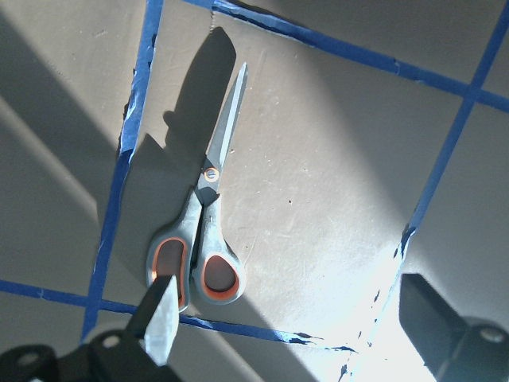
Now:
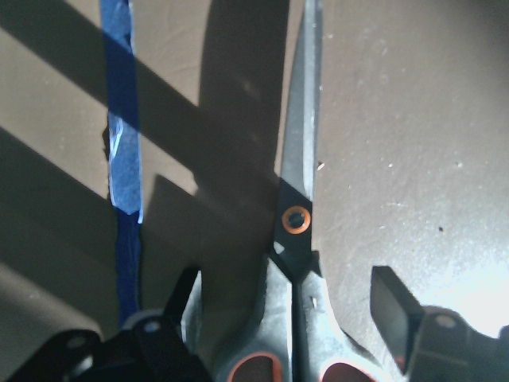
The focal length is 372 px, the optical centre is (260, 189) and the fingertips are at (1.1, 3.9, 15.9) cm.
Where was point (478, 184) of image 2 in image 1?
[314, 183]
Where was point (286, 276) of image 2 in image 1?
[200, 202]
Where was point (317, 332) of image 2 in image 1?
[209, 235]
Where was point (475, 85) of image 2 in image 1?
[321, 131]
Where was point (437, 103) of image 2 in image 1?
[299, 135]
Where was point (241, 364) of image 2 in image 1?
[166, 241]
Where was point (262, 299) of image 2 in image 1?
[185, 210]
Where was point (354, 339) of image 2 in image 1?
[230, 246]
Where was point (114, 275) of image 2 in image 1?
[112, 179]
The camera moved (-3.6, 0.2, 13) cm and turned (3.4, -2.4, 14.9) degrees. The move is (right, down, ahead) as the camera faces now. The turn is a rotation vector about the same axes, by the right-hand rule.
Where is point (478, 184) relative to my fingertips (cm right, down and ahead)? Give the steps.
Match in image 1: (314, 183)
Lens distortion: small
Corrected for the turn = (314, 183) rotated by (-3.4, 2.4, -14.9) degrees = (329, 189)
Parallax in x = 329 - 478 = -149 px
Pixels from centre = 329 - 260 = 69 px
Depth = (focal length · move right - pixels from centre · move ahead) / parallax = (372 · (-3.6) - 69 · 13) / (-149) = (-1339.2 - 897) / (-149) = -2236.2 / (-149) = 15.0 cm
Right of the camera = (x - centre x) · depth / focal length = (478 - 260) · 15.0 / 372 = 8.8 cm
Down from the camera = (y - centre y) · depth / focal length = (184 - 189) · 15.0 / 372 = -0.2 cm
From the fingertips = (right, down, depth) - fingertips = (8.8, -0.2, 15.0) - (1.1, 3.9, 15.9) = (7.7, -4.1, -0.9) cm
Would the fingertips close on that exact spot? no
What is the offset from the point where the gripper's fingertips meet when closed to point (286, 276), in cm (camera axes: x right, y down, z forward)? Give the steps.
Match in image 1: (200, 202)
Lens distortion: small
Corrected for the turn = (200, 202) rotated by (-3.4, 2.4, -14.9) degrees = (224, 237)
Parallax in x = 224 - 286 = -62 px
Pixels from centre = 224 - 260 = -36 px
Depth = (focal length · move right - pixels from centre · move ahead) / parallax = (372 · (-3.6) - (-36) · 13) / (-62) = (-1339.2 - (-468)) / (-62) = -871.2 / (-62) = 14.1 cm
Right of the camera = (x - centre x) · depth / focal length = (286 - 260) · 14.1 / 372 = 1.0 cm
Down from the camera = (y - centre y) · depth / focal length = (276 - 189) · 14.1 / 372 = 3.3 cm
From the fingertips = (right, down, depth) - fingertips = (1.0, 3.3, 14.1) - (1.1, 3.9, 15.9) = (-0.1, -0.6, -1.8) cm
Would the fingertips close on that exact spot? yes
